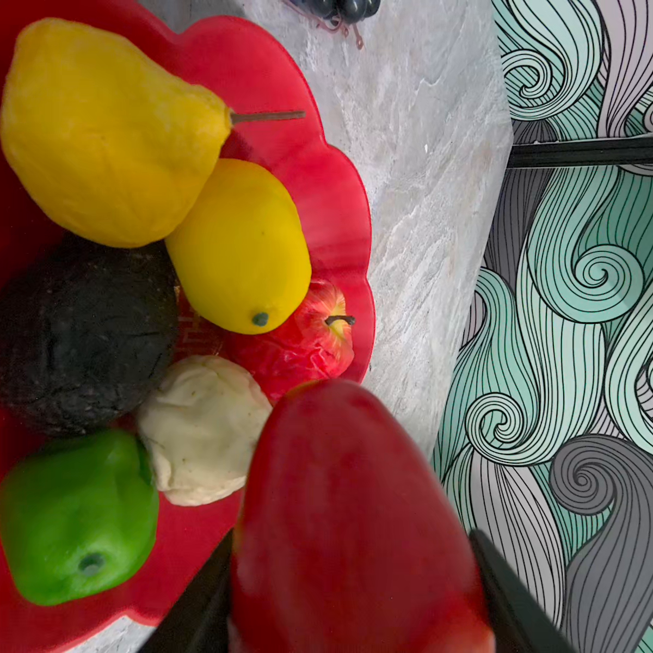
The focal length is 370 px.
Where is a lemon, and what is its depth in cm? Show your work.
Position in the image: (236, 246)
Edges: (202, 316), (286, 190)
Apparent size = sqrt((286 - 202)^2 + (316 - 190)^2) = 151 px
True size ≈ 6.3 cm
Depth = focal length * true size / apparent size = 370 * 6.3 / 151 = 15.4 cm
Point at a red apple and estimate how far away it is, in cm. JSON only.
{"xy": [301, 352], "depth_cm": 18.9}
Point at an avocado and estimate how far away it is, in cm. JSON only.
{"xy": [80, 338], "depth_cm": 11.8}
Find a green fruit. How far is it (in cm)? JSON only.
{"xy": [76, 506], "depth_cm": 11.6}
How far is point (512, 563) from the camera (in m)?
0.608
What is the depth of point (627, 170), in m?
0.660
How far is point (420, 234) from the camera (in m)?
0.438
